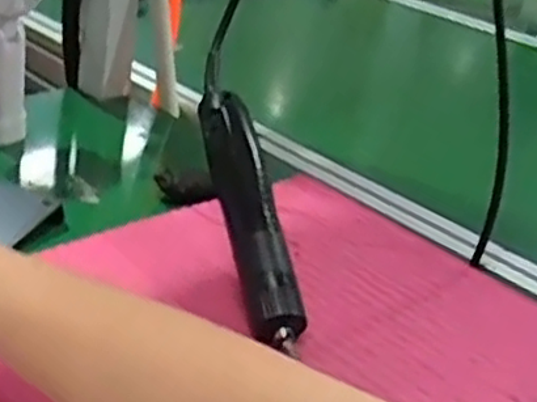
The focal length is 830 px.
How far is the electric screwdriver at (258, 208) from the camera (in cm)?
55.9
